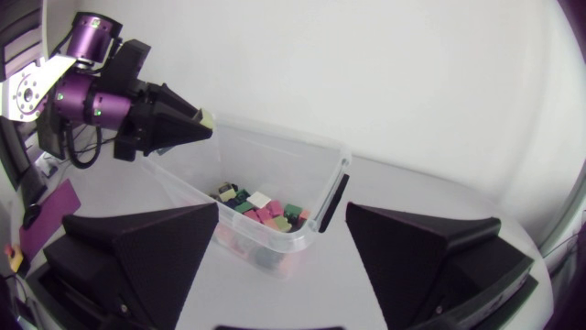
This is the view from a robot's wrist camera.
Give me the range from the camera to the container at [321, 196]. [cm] The container at [321, 196] sits about 22.2 centimeters away.
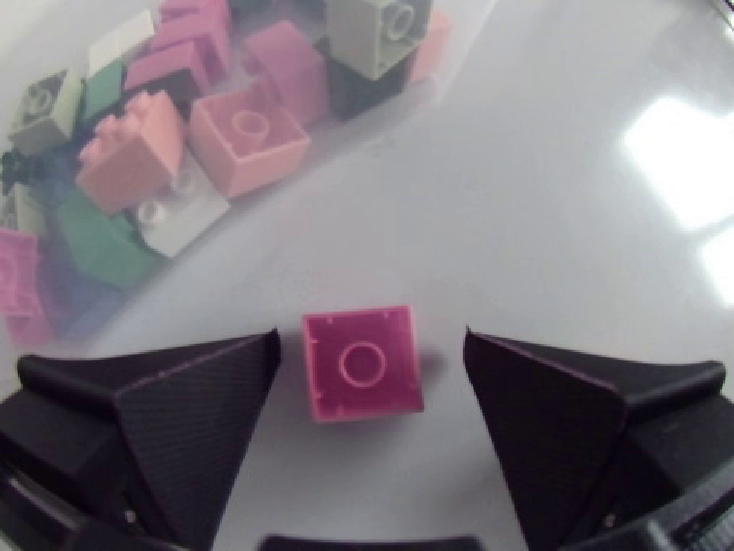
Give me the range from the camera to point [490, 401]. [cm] Point [490, 401] sits about 8.7 centimeters away.
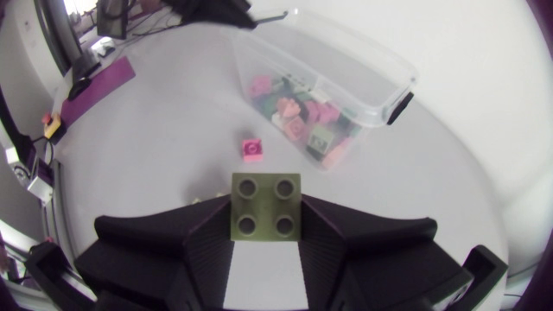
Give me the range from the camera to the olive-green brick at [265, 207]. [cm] The olive-green brick at [265, 207] sits about 8.0 centimeters away.
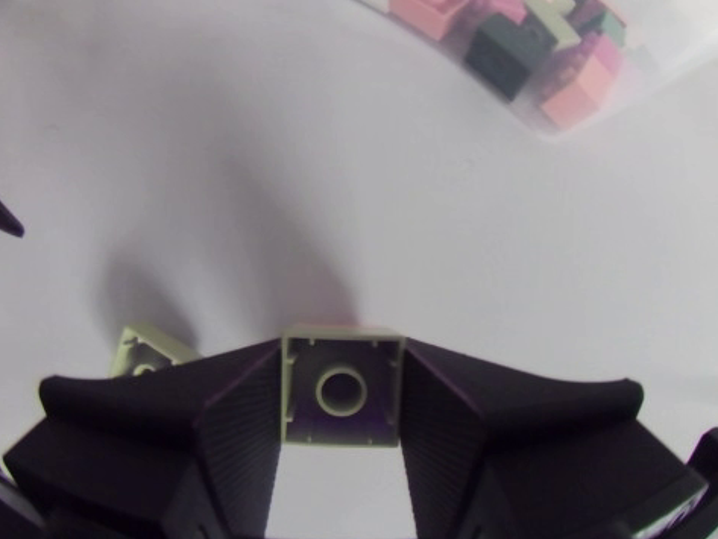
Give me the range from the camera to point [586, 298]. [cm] Point [586, 298] sits about 13.9 centimeters away.
